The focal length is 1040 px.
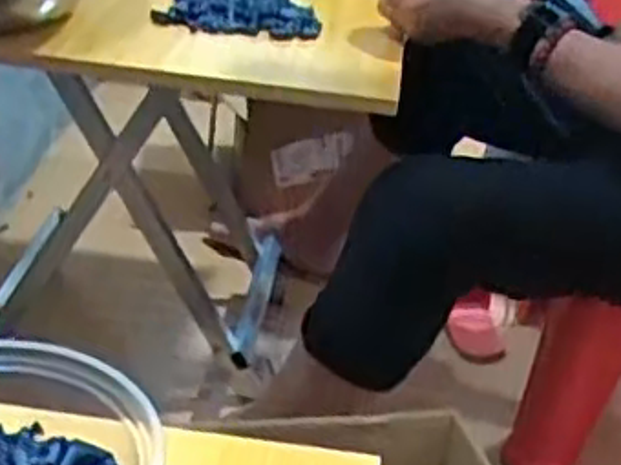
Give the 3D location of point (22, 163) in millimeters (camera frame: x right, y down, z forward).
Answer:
(-494, -119, 1783)

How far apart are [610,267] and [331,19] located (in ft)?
1.361

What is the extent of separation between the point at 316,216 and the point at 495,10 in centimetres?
67.8

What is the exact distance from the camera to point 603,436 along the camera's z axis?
4.115 feet

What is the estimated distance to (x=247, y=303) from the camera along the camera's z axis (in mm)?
1442

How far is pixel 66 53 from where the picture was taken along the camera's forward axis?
87.3 cm

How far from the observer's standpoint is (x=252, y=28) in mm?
979

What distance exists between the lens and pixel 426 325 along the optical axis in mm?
1011

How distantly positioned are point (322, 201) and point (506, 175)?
2.188ft

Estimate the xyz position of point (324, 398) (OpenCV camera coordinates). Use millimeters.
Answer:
(16, 195, 1218)

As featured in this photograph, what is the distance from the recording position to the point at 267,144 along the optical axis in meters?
1.534

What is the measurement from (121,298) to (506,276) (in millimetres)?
609

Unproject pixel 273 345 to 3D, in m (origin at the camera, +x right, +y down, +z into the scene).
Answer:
(-0.051, 0.154, 1.412)

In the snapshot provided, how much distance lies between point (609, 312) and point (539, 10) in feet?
1.048

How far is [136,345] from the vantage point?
4.528ft

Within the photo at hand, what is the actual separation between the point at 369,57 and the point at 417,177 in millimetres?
122

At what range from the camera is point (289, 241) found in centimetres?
158.1

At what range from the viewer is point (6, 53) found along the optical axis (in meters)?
0.876
